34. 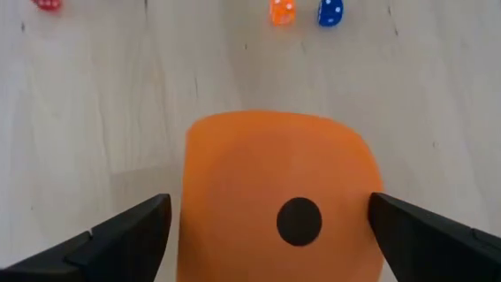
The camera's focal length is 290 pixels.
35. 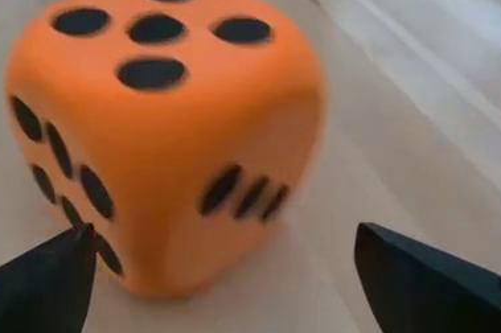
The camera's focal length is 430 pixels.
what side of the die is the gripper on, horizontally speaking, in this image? right
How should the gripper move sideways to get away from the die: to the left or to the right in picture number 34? left
